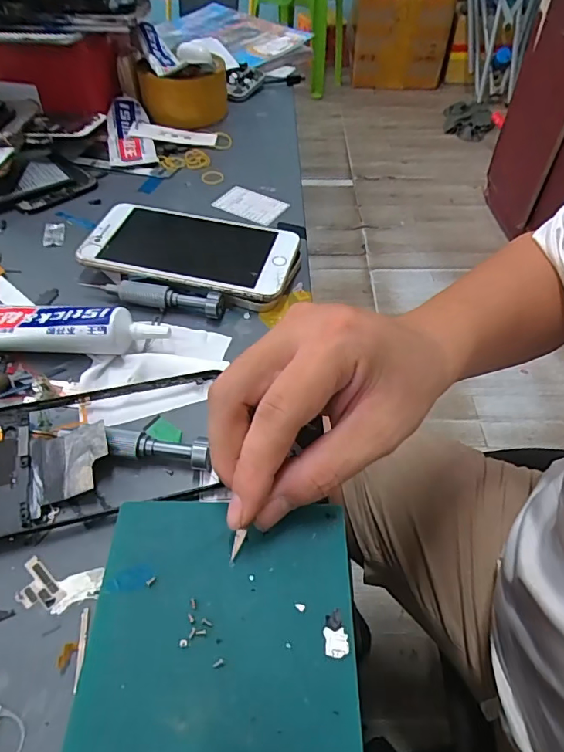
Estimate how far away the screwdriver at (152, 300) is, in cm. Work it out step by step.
Edge pixels: (82, 286), (223, 305)
Real size parallel to the image plane ~ 10.1 cm
Size in the image = sqrt((223 - 82)**2 + (305 - 286)**2) = 142 px
Focal length ~ 480 px
Distance from the camera = focal length * real size / size in the image = 480 * 10.1 / 142 = 34.1 cm
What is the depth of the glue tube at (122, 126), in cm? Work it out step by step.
Edge pixels: (131, 98), (131, 166)
Real size parallel to the image plane ~ 7.1 cm
Size in the image = 166 - 98 = 68 px
Distance from the camera = focal length * real size / size in the image = 480 * 7.1 / 68 = 50.1 cm
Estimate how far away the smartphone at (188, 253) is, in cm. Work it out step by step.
Edge pixels: (88, 235), (292, 269)
Real size parallel to the image plane ~ 15.7 cm
Size in the image = sqrt((292 - 88)**2 + (269 - 235)**2) = 207 px
Distance from the camera = focal length * real size / size in the image = 480 * 15.7 / 207 = 36.4 cm
